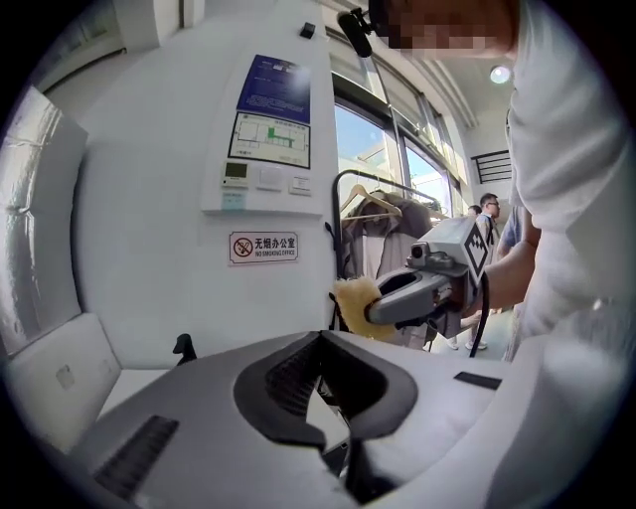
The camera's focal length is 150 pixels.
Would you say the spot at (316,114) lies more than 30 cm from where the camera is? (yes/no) yes
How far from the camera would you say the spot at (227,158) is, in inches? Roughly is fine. 16
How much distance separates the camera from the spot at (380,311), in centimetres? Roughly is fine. 13
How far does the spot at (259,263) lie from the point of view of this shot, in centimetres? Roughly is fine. 51
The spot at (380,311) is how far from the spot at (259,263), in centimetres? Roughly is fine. 47
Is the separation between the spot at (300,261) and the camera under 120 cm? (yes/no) yes
